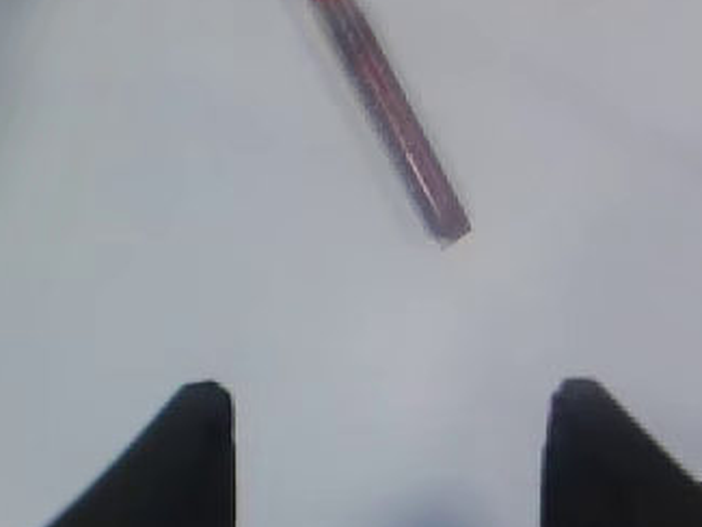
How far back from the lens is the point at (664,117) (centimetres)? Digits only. 39.3
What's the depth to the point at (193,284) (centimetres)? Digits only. 37.2
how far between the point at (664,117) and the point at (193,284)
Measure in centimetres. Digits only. 18.4
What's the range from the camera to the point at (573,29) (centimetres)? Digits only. 38.2
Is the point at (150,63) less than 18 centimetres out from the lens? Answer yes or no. no
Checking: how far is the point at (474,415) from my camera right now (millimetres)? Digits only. 398
